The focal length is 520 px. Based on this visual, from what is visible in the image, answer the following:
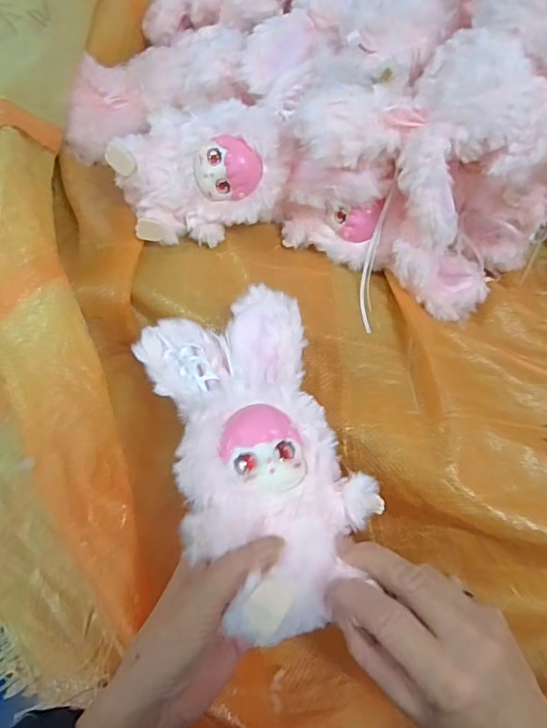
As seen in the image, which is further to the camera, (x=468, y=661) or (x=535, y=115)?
(x=535, y=115)

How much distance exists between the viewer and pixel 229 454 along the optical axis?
0.979 ft

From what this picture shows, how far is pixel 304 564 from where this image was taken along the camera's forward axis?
0.281 m

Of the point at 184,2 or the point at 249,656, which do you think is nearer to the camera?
the point at 249,656

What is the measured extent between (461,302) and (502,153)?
0.114 metres

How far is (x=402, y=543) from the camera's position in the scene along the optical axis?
0.415 metres

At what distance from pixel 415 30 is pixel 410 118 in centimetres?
7.3

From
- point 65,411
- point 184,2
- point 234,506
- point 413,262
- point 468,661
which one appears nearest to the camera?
point 468,661

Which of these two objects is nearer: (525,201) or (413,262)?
(413,262)

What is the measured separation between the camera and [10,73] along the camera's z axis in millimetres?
393

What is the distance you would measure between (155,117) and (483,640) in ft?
1.420

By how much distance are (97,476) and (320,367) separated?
0.188m

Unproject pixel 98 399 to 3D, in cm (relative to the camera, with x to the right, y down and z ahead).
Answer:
(-12.4, 2.5, 36.0)

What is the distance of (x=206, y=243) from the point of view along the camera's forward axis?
0.482 meters

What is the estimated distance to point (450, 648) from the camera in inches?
9.29

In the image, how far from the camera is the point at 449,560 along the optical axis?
0.419 m

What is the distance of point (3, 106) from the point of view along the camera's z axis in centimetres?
37.8

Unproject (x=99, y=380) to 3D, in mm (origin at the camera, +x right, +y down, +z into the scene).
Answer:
(-125, 13, 366)

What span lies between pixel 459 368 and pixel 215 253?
0.235 metres

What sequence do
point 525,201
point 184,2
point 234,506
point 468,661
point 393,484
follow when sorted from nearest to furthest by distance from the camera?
point 468,661 → point 234,506 → point 393,484 → point 525,201 → point 184,2

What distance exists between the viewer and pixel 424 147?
0.392 metres

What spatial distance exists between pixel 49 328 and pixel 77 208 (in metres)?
0.172

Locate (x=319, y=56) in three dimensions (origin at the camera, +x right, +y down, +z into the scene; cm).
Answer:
(4.0, -26.8, 47.2)
